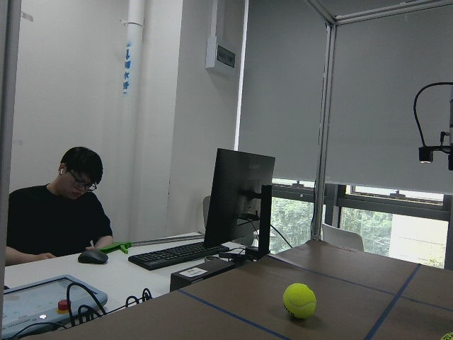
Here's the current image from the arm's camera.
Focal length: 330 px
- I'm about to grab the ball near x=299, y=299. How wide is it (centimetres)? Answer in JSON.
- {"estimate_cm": 6.5}
